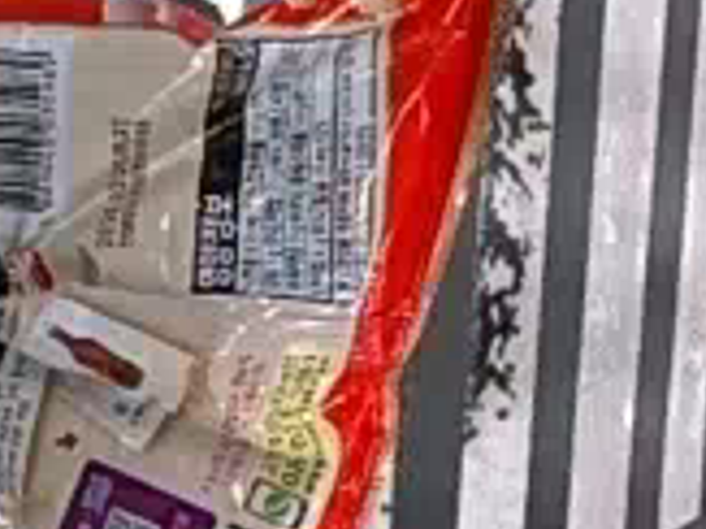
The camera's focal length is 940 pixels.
<question>Estimate the distance that separates the point at column 612, row 32 and the point at column 630, row 175. [metres] Tell me briefly.</question>
<answer>Looks like 0.50 meters.</answer>
<question>Estimate the distance that separates the point at column 543, row 75 and the point at column 625, row 62. [metres] Tell me briefly.</question>
<answer>Looks like 0.63 meters.</answer>
<question>Estimate the distance that separates the point at column 534, row 236 and the point at column 560, row 227. [metres] Tell me briefly.</question>
<answer>Looks like 0.18 meters.</answer>
<question>Work out how far the point at column 630, row 175 is from the camera's viewpoint. [metres] Tell me briefly.</question>
<answer>3.35 meters from the camera.</answer>
<question>Depth reading at the point at column 543, row 75? [metres] Tell me briefly.</question>
<answer>The camera is 2.76 meters from the point at column 543, row 75.</answer>
<question>From where the camera stands, is the point at column 625, row 62 or the point at column 534, row 236 closer? Tell me briefly.</question>
<answer>It's the point at column 534, row 236.</answer>
<question>Which one's further back, the point at column 612, row 32 or the point at column 677, row 305? Tell me briefly.</question>
<answer>That would be the point at column 677, row 305.</answer>
<question>How far is the point at column 560, row 227 from me, looking through this camera? [metres] Tell me briefly.</question>
<answer>Approximately 2.92 meters.</answer>
